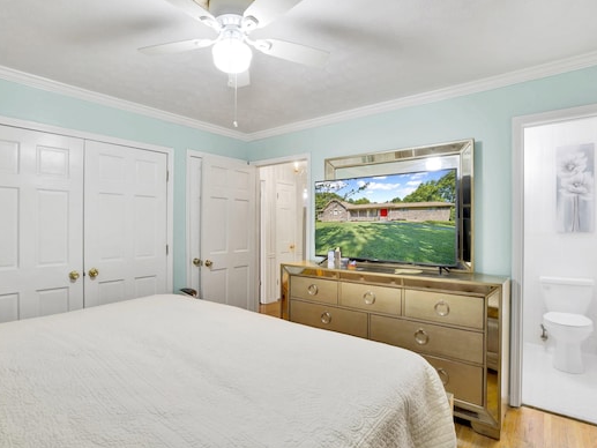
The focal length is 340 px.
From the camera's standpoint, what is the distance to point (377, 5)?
1730 millimetres

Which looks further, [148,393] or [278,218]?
[278,218]

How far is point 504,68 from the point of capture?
8.06 ft

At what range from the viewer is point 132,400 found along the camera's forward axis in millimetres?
1068

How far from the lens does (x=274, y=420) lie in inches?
38.5

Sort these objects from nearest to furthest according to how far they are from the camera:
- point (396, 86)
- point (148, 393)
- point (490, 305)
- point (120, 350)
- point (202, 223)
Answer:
point (148, 393) → point (120, 350) → point (490, 305) → point (396, 86) → point (202, 223)

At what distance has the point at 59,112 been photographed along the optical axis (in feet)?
8.65

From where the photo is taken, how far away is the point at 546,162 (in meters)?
3.71

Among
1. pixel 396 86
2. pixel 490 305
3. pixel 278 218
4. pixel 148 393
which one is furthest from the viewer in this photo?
pixel 278 218

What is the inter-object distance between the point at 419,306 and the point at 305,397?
1.56 meters

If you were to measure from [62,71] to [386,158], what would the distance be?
261 cm

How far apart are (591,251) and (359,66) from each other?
9.89ft

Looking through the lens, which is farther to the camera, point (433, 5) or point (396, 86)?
point (396, 86)

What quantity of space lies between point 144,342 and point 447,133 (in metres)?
2.65

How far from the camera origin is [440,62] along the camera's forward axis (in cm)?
236

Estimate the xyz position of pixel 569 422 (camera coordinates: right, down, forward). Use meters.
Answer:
(1.84, 1.35, 2.40)

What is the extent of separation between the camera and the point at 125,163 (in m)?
3.02

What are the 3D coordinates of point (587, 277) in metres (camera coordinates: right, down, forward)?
(2.85, 0.53, 3.51)

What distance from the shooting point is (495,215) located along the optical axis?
2.64 meters

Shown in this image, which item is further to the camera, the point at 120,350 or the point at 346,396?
the point at 120,350

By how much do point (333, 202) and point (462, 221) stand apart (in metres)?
1.16

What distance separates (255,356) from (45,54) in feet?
7.62

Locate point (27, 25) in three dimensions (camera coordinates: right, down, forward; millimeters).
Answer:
(-1505, -1097, 1843)
